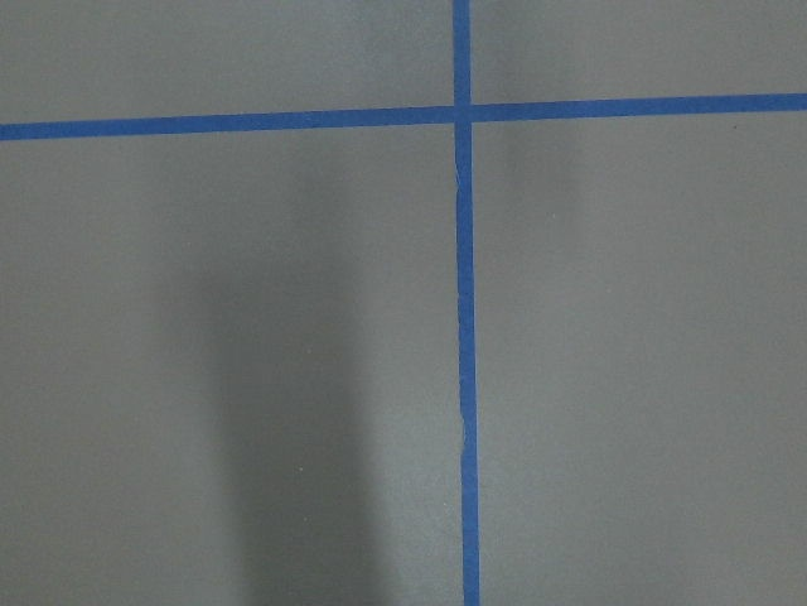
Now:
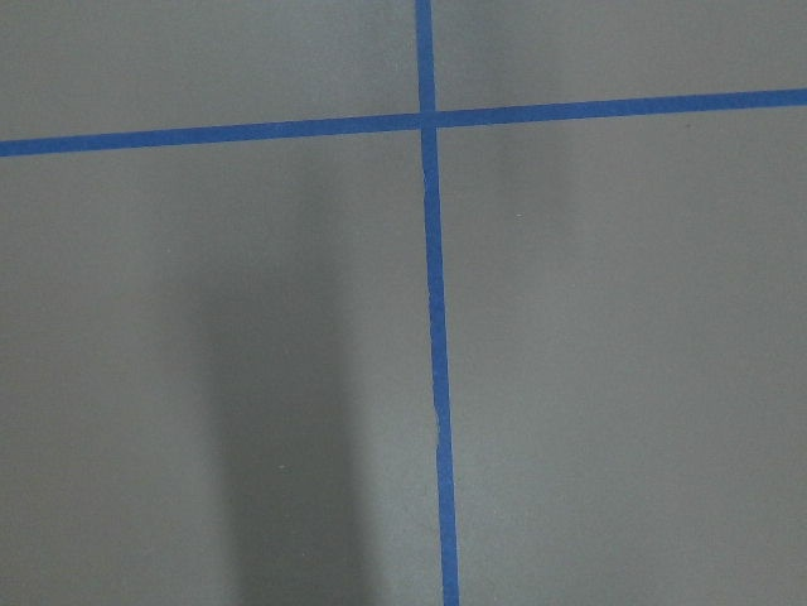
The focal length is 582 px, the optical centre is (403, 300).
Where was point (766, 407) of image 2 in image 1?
[802, 420]
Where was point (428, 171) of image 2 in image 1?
[460, 166]
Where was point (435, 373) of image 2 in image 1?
[462, 376]
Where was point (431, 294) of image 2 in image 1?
[461, 295]
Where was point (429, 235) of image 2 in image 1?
[460, 234]
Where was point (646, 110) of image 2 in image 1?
[690, 109]
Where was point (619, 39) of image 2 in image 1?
[665, 34]
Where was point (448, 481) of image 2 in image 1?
[472, 488]
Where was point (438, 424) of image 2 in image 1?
[463, 430]
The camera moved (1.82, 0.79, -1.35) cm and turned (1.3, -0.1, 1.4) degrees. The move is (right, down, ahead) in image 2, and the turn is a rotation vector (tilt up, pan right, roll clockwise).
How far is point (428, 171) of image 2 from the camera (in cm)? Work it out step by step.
Match in image 1: (460, 166)
Lens distortion: small
With the camera's turn undone = (460, 166) rotated by (-1.3, 0.1, -1.4) degrees = (458, 178)
Parallax in x = 458 - 428 = 30 px
Pixels from centre = 458 - 403 = 55 px
Depth = (focal length × move right - pixels from centre × move ahead) / parallax = (582 × 1.82 - 55 × (-1.35)) / 30 = (1059.24 - (-74.25)) / 30 = 1133.49 / 30 = 37.8 cm
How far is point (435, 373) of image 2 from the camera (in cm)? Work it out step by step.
Match in image 1: (462, 376)
Lens distortion: small
With the camera's turn undone = (462, 376) rotated by (-1.3, 0.1, -1.4) degrees = (465, 388)
Parallax in x = 465 - 435 = 30 px
Pixels from centre = 465 - 403 = 62 px
Depth = (focal length × move right - pixels from centre × move ahead) / parallax = (582 × 1.82 - 62 × (-1.35)) / 30 = (1059.24 - (-83.7)) / 30 = 1142.94 / 30 = 38.1 cm
